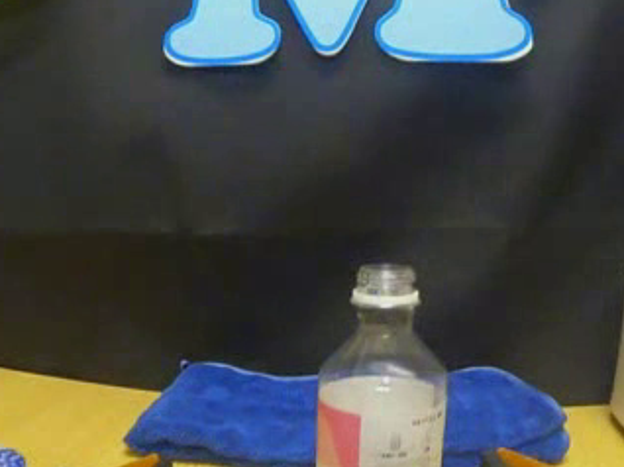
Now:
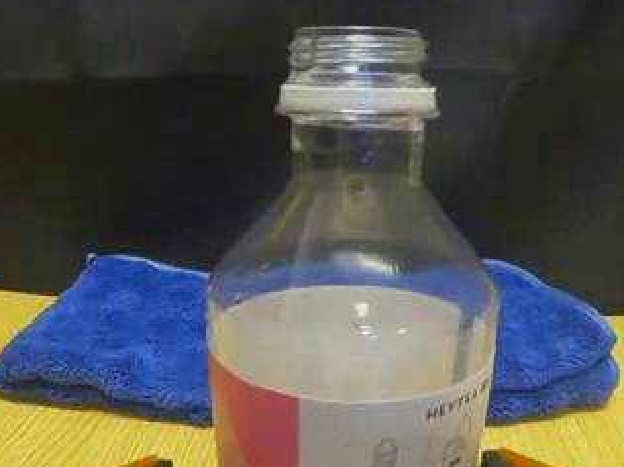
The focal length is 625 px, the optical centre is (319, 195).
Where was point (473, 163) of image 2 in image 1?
[476, 295]
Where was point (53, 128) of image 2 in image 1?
[161, 265]
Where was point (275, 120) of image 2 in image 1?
[329, 265]
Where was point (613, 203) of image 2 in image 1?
[580, 319]
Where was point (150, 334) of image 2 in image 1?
[241, 415]
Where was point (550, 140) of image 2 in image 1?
[530, 275]
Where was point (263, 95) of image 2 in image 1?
[320, 246]
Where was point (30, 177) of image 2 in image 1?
[141, 300]
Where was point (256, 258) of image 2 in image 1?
[345, 369]
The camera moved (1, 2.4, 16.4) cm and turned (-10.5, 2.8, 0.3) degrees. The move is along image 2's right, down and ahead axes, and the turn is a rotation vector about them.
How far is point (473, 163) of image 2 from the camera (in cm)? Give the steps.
Same point in image 1: (476, 295)
Lens distortion: too large to triangulate
Depth by eye ≈ 42.0 cm
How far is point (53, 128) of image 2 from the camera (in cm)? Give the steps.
Same point in image 1: (161, 265)
Lens distortion: too large to triangulate
Depth by eye ≈ 41.7 cm
